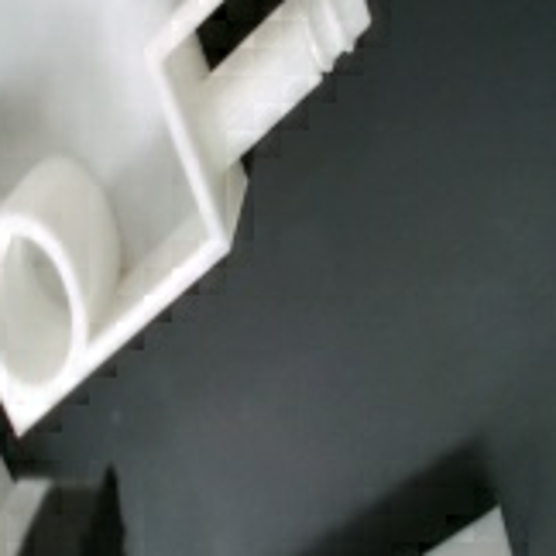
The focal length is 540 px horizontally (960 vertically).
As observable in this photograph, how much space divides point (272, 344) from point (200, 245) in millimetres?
45

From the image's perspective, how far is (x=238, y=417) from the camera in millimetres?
188

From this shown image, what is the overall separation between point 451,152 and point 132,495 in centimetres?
12.9

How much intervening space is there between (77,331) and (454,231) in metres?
0.110

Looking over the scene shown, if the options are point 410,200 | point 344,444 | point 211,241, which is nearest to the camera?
point 211,241

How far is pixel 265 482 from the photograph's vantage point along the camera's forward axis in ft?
0.633

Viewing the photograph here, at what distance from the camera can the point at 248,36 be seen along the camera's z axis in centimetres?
15.6

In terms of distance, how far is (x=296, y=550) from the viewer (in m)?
0.199

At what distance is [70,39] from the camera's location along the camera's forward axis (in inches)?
6.26

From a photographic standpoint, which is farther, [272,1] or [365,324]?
[365,324]

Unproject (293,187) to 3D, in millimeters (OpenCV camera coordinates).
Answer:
(5, -16, 166)

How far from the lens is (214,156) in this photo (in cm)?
14.5

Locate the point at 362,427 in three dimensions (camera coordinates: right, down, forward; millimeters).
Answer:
(29, 29, 184)

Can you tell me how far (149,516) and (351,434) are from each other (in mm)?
75

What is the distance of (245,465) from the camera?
19.2cm

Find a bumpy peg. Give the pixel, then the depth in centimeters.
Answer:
(303, 29), 13.5 centimeters

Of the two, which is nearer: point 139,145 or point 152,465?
point 139,145

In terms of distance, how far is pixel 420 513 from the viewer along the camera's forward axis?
0.190 metres
